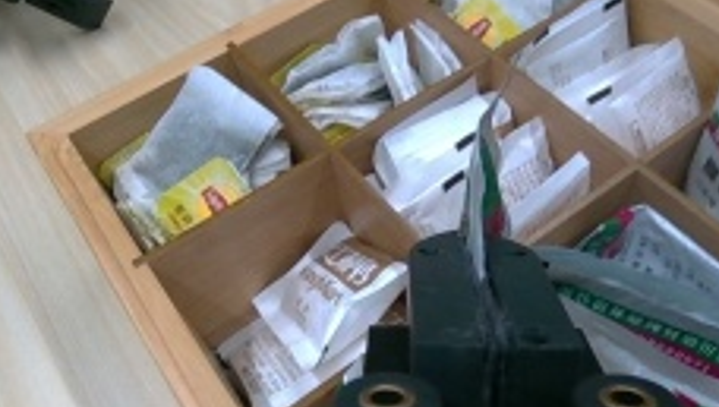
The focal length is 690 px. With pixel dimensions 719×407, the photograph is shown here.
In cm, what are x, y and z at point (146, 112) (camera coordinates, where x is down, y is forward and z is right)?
(-3.4, 26.3, -7.9)

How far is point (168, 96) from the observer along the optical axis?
0.870ft

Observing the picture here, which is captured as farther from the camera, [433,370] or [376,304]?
[376,304]

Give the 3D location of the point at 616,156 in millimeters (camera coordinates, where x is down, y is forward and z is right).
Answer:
(-15, 211, 81)

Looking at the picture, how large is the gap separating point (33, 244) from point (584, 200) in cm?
24.6

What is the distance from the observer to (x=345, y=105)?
0.269 meters

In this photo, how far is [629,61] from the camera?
25.7cm

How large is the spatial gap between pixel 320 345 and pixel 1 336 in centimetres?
16.2

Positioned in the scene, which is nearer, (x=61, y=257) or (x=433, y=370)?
(x=433, y=370)

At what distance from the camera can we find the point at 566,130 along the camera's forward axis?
228 millimetres

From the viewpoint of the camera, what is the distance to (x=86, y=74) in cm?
38.8

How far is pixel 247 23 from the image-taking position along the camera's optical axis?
27.8cm

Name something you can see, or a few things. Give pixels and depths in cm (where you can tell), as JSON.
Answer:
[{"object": "box", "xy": [152, 323], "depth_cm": 19.7}, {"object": "thin packet", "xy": [480, 187]}]

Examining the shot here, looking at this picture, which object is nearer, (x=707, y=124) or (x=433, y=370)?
(x=433, y=370)

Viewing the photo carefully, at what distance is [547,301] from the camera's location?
8.7cm

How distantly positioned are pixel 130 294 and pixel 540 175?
0.139 metres

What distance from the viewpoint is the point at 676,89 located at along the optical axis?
9.98 inches

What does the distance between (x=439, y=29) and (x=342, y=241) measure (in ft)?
0.293
